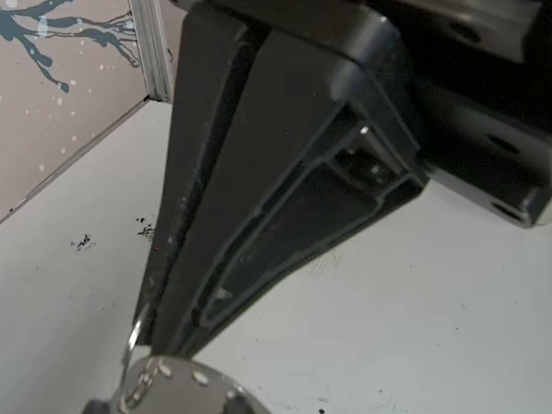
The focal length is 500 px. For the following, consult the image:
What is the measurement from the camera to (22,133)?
2.329 ft

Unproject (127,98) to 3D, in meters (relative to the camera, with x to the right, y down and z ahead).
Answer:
(-0.279, -0.191, 0.907)

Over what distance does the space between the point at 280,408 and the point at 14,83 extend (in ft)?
1.782

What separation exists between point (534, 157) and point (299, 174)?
0.044m

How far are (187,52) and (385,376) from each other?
430 millimetres

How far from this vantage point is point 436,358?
1.675 ft

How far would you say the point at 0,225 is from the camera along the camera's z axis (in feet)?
2.170

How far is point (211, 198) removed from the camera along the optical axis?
113 mm

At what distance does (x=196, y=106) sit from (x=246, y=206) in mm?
26

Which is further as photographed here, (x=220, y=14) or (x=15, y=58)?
(x=15, y=58)

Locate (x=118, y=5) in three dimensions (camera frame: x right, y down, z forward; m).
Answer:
(-0.276, -0.333, 0.828)

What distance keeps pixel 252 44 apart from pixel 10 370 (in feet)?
1.655

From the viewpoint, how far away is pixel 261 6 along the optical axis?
0.336ft

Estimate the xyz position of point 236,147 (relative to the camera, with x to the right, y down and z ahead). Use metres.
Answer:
(-0.009, -0.012, 0.108)

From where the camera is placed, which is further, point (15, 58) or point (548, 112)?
point (15, 58)

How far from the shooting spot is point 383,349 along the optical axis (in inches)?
20.35

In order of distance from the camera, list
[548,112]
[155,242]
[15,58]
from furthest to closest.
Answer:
[15,58]
[155,242]
[548,112]

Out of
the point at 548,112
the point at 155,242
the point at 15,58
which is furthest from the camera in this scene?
the point at 15,58

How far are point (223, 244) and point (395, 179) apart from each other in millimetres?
47

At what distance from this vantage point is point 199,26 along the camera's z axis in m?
0.113

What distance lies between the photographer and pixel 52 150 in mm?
771

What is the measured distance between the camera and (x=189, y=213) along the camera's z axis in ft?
0.392
